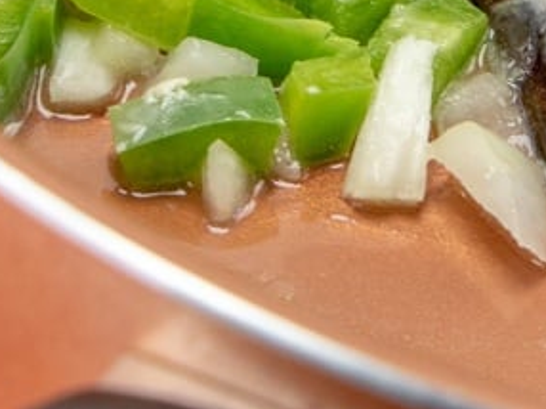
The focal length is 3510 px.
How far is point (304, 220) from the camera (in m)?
0.350
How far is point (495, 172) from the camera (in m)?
0.351
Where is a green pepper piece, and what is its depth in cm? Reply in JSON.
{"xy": [191, 129], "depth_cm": 34.3}
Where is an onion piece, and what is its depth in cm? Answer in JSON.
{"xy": [396, 130], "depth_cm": 35.1}
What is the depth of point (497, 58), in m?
0.365
